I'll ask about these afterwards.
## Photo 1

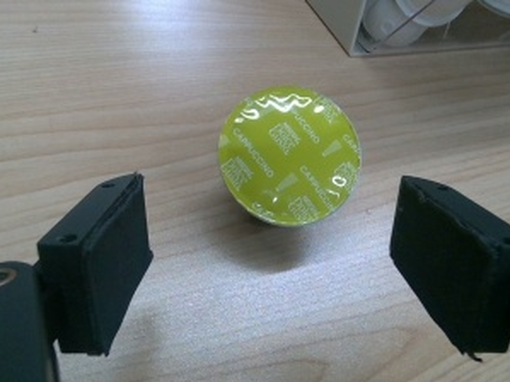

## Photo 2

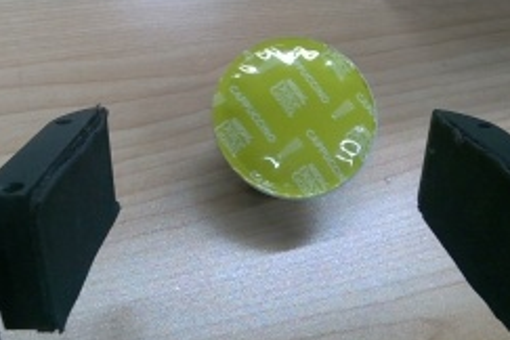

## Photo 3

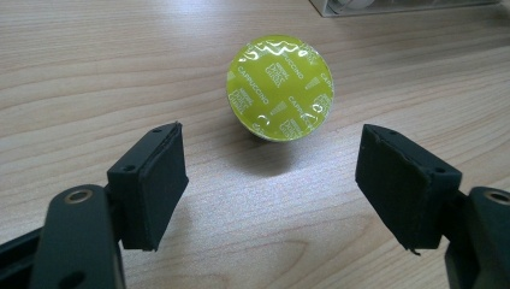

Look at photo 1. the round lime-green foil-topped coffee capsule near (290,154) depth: 13 cm.
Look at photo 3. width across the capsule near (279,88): 5 cm.
